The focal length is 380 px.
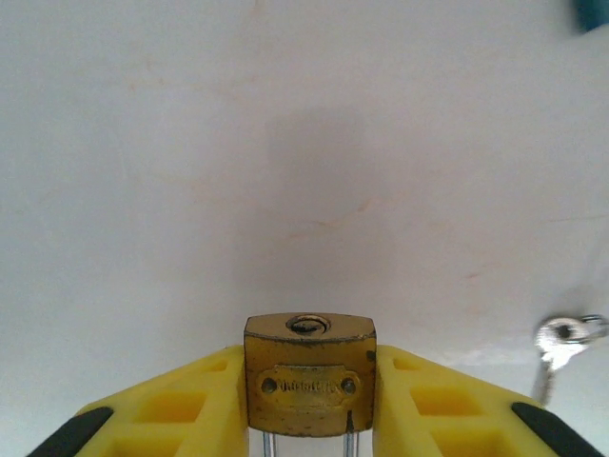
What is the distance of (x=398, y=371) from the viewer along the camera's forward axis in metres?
0.076

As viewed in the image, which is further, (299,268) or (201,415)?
(299,268)

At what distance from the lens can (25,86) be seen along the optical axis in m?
0.110

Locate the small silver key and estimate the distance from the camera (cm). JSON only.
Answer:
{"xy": [560, 341], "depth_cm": 12.4}

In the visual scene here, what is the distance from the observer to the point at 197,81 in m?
0.109

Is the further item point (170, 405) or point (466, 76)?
point (466, 76)

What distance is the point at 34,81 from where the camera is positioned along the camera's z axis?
110 mm

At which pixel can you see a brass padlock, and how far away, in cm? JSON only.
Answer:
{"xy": [308, 380], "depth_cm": 7.5}

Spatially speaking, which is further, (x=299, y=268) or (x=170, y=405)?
(x=299, y=268)

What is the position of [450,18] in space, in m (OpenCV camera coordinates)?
(0.041, -0.059, 0.104)

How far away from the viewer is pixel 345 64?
10.7 cm

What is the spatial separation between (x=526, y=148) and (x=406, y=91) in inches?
1.57

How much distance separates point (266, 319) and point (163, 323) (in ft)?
0.175

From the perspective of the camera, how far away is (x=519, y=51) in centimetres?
10.5

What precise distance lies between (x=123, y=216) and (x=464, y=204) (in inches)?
4.21

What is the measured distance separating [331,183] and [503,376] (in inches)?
3.50

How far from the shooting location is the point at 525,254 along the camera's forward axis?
0.118m

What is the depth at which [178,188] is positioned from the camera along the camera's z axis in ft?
0.379

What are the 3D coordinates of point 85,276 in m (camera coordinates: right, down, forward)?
(-0.073, 0.016, 0.123)
